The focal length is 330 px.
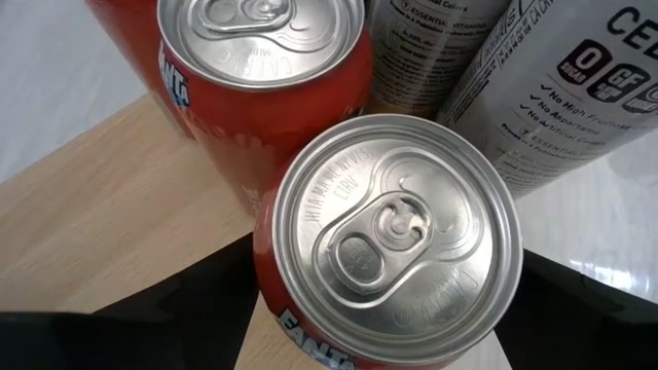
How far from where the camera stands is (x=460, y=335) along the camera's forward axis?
6.6 centimetres

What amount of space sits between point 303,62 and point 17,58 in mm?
311

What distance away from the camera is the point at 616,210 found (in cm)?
26.6

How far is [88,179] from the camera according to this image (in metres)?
0.189

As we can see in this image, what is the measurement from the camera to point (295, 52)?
8.3 centimetres

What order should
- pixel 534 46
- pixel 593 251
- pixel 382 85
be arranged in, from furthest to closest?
pixel 593 251 → pixel 382 85 → pixel 534 46

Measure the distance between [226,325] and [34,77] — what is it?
0.300 meters

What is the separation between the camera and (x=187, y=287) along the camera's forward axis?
0.220 feet

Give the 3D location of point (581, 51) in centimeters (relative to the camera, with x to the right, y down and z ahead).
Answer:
(5.8, -3.2, 7.7)

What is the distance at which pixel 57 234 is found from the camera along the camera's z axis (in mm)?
176

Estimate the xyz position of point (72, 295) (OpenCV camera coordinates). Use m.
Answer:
(-0.130, 0.054, 0.164)

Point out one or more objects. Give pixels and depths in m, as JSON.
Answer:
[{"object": "red Fanta can", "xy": [396, 242], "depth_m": 0.071}, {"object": "light-wood board", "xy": [113, 195], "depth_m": 0.187}]

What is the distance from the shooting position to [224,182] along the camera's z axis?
19.7 cm

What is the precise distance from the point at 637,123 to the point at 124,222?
219 millimetres

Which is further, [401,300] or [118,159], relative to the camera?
[118,159]

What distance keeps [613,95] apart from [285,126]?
80 mm

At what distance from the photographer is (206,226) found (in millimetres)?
184
